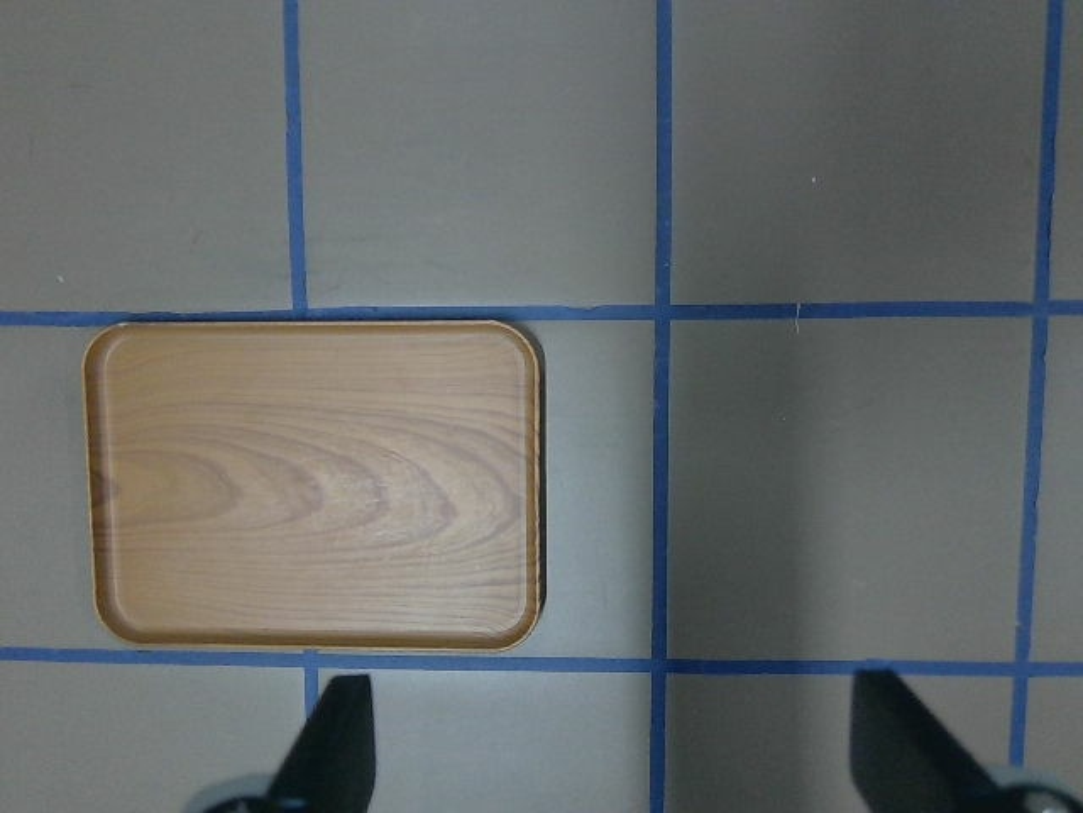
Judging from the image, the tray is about 12.5 in long.
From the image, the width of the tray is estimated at 8.9 in.
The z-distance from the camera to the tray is 21.1 in.
